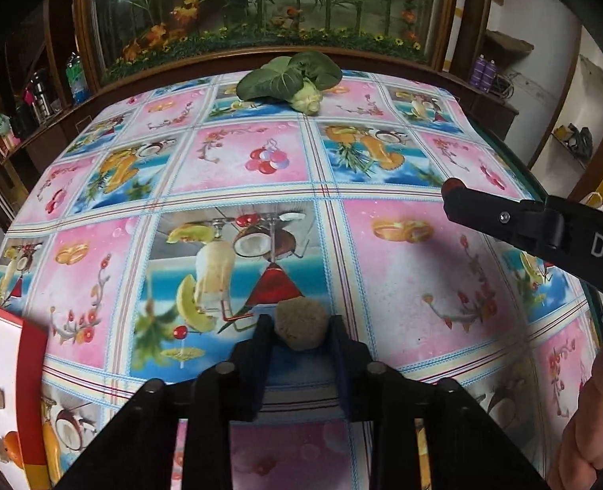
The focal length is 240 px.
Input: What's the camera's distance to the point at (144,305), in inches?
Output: About 5.1 inches.
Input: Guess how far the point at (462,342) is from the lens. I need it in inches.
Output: About 4.8 inches.
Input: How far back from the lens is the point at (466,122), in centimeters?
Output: About 35.6 centimeters.
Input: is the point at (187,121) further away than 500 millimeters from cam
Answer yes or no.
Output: No.
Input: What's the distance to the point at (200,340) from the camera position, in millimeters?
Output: About 121 millimeters.
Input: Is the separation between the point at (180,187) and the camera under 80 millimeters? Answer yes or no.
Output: No.
